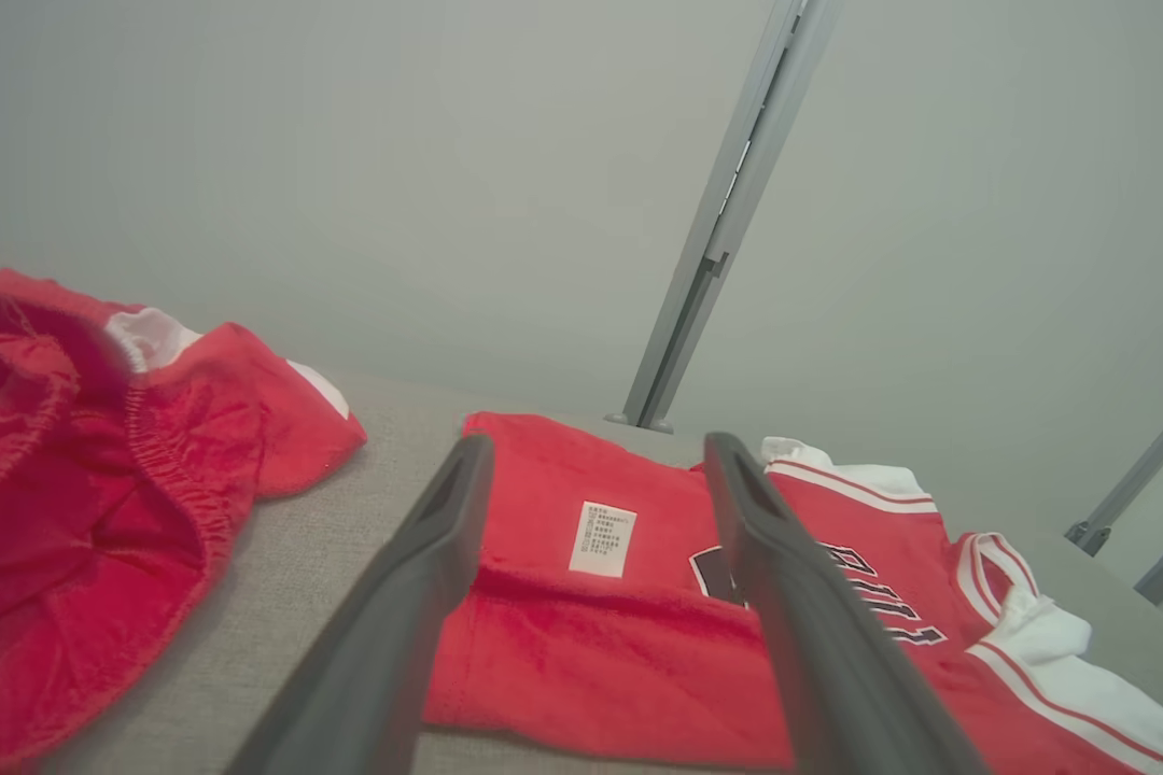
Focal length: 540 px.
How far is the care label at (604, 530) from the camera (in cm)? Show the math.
True span ~ 3.2 cm
Edge pixels: (595, 574), (610, 506)
Span in the image = sqrt((610 - 595)**2 + (574 - 506)**2) = 70 px
Depth = focal length * true span / span in the image = 540 * 3.2 / 70 = 24.7 cm
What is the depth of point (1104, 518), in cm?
100.6
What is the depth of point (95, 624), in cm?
17.2
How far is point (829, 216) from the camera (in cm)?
69.4
